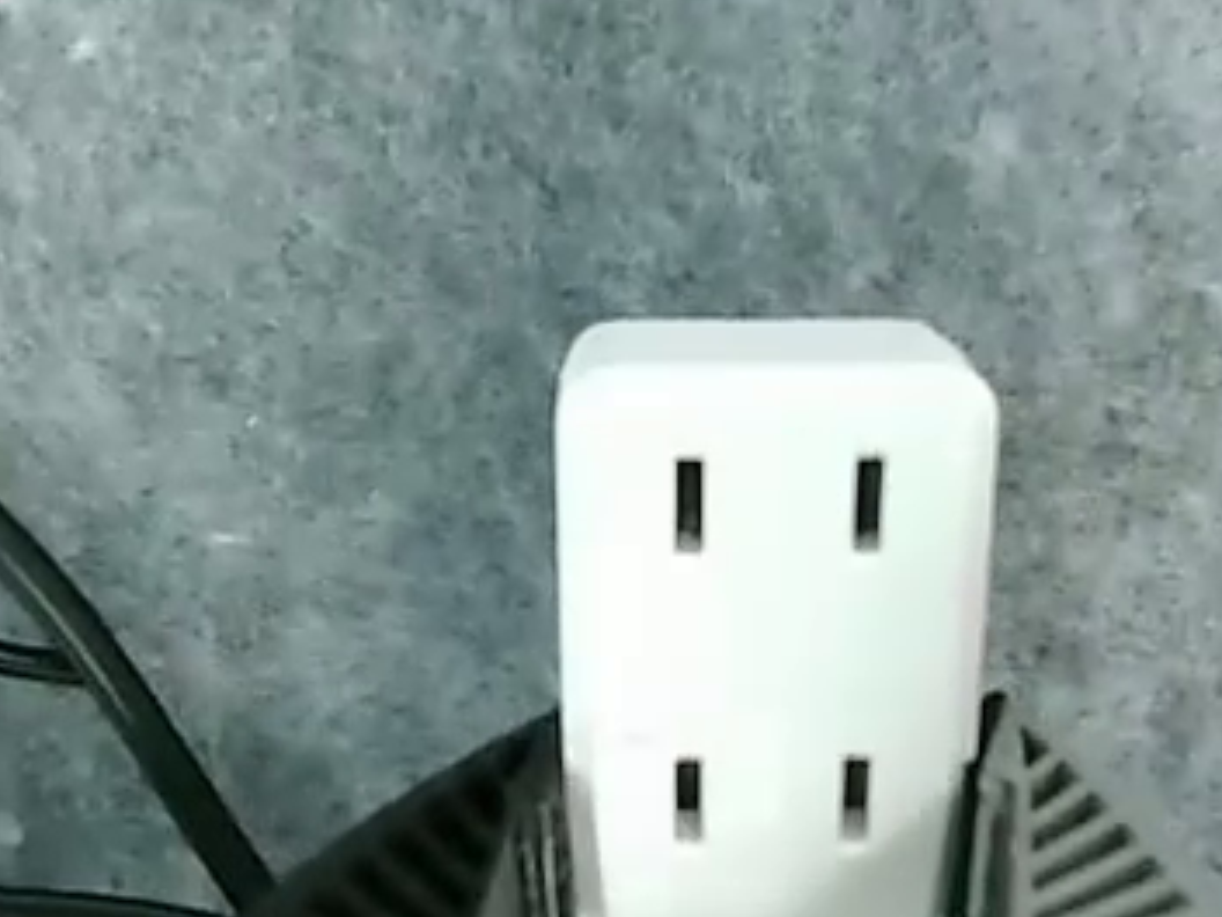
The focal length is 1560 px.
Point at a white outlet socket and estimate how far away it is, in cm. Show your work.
Position in the image: (775, 512)
Endpoints: (560, 680), (980, 680)
Span in the image = 980 − 560 = 420 px
True span ≈ 3.2 cm
Distance from the camera = focal length × true span / span in the image = 1560 × 3.2 / 420 = 11.9 cm
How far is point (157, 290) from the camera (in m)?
0.153
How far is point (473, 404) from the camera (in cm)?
15.6
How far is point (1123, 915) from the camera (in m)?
0.101
